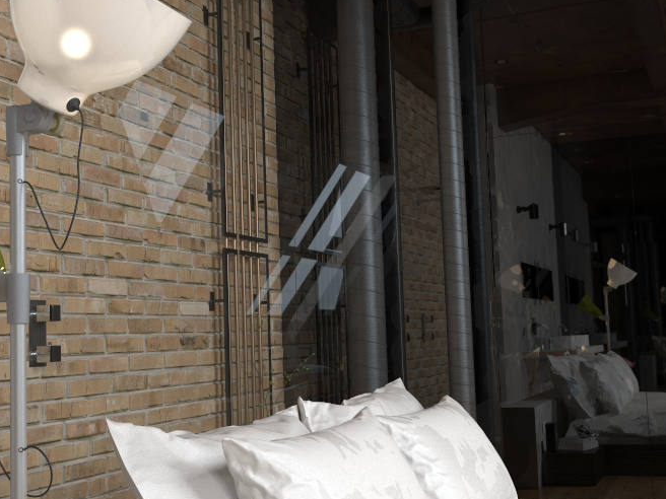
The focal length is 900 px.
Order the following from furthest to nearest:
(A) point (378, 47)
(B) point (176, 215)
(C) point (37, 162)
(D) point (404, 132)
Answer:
(D) point (404, 132)
(A) point (378, 47)
(B) point (176, 215)
(C) point (37, 162)

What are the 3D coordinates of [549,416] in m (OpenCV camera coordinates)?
(1.11, 0.85, 4.54)

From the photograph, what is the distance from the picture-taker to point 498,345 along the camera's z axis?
468 cm

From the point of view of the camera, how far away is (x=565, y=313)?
4549mm

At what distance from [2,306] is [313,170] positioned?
1.57m

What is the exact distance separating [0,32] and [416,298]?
129 inches

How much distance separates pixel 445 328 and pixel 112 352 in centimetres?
290

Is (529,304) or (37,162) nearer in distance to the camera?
(37,162)

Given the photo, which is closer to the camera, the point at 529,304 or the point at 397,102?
the point at 529,304

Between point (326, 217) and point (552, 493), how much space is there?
7.02 feet

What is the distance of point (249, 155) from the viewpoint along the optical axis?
110 inches

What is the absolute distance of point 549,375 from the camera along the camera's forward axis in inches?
179

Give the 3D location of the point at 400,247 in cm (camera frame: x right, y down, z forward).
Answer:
(37, -1, 494)

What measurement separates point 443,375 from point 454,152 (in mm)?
1190

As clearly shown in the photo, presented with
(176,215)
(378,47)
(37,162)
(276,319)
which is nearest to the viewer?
(37,162)

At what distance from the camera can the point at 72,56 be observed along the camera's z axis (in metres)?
1.29

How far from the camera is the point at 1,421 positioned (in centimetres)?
181

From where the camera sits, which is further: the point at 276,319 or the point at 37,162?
the point at 276,319

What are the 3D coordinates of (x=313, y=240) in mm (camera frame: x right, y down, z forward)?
(-69, -30, 3187)

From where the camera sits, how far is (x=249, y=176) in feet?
9.17

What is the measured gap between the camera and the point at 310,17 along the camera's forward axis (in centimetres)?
330

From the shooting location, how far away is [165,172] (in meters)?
2.39

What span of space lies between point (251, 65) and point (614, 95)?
239 cm
